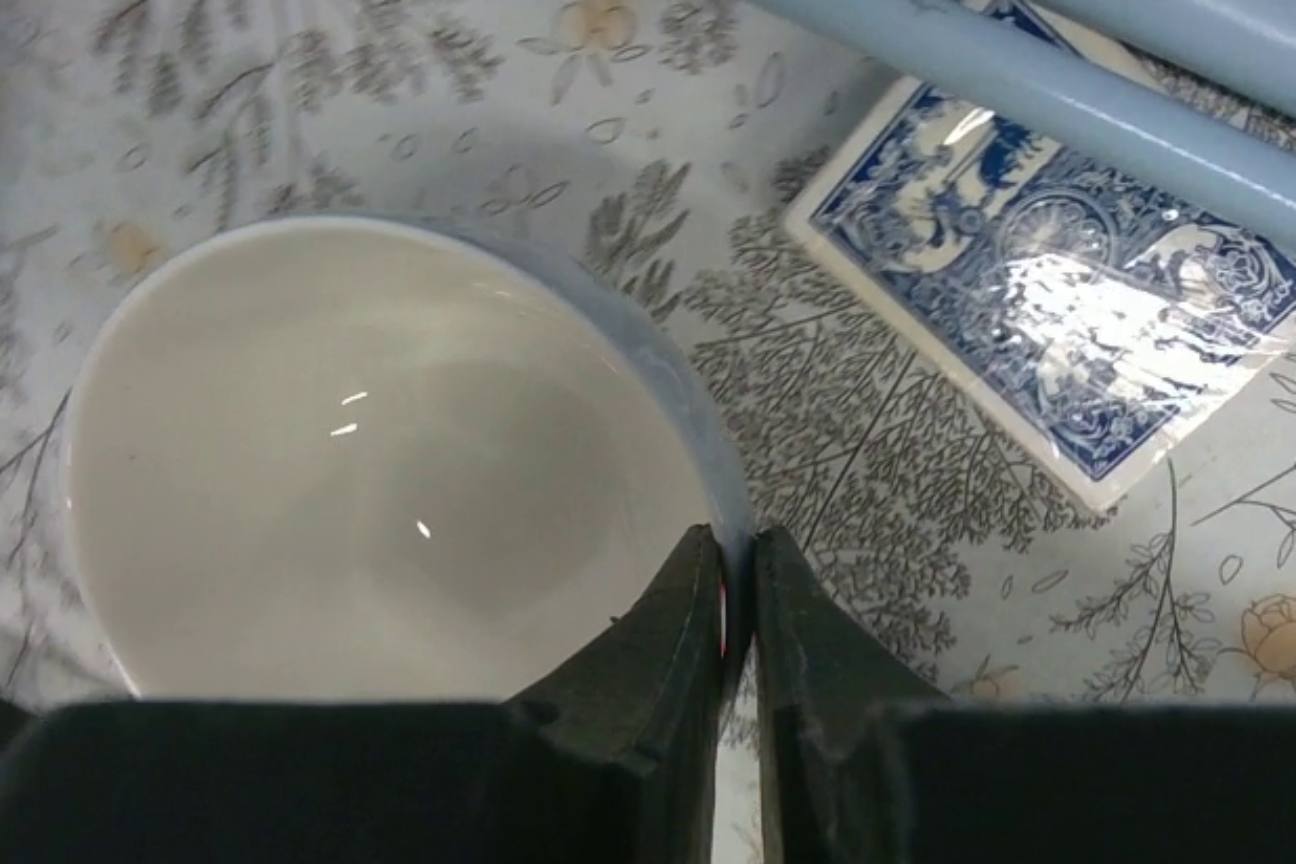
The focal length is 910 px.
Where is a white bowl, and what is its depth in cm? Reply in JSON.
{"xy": [393, 477], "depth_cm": 18.2}
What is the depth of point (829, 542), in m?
0.219
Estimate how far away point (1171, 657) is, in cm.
21.0
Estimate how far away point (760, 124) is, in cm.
19.5
